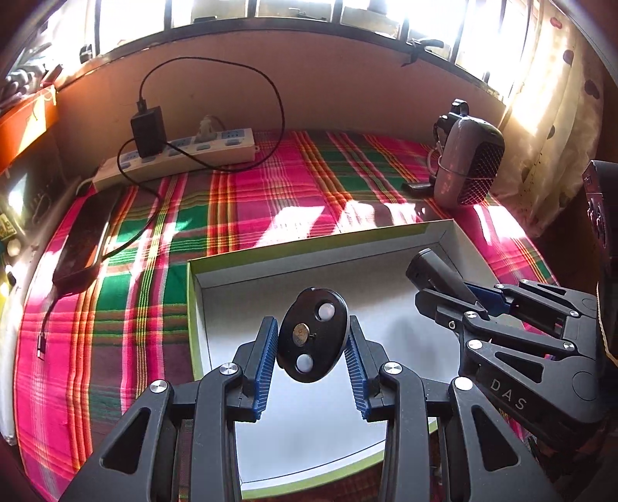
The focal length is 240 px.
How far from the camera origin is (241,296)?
171 millimetres

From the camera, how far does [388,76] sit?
32.6 centimetres

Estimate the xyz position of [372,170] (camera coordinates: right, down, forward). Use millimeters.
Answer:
(92, -133, 320)

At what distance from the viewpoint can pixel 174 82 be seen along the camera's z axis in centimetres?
25.5

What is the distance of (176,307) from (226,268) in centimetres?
5.1

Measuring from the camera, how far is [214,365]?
135 mm

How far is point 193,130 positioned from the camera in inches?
13.02

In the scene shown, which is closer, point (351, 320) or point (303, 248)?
point (351, 320)

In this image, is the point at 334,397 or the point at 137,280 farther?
the point at 137,280

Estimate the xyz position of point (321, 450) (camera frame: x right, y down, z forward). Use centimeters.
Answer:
(0.8, 11.4, 11.1)

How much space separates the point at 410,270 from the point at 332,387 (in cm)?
9.9

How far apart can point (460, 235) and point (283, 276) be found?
6.88 inches

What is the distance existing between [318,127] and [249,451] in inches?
18.60

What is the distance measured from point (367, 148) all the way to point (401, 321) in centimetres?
32.0

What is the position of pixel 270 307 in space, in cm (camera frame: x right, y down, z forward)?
(-2.8, 3.2, 16.8)

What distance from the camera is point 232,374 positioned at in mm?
74

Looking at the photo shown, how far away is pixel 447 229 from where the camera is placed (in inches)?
8.46

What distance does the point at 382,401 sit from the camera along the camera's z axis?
0.219ft

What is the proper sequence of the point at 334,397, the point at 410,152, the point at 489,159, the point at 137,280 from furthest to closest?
1. the point at 410,152
2. the point at 489,159
3. the point at 137,280
4. the point at 334,397

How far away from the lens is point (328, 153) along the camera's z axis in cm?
33.9

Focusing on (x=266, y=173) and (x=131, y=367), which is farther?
(x=266, y=173)

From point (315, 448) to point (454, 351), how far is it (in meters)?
0.13

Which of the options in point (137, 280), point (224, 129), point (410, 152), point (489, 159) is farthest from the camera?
point (410, 152)
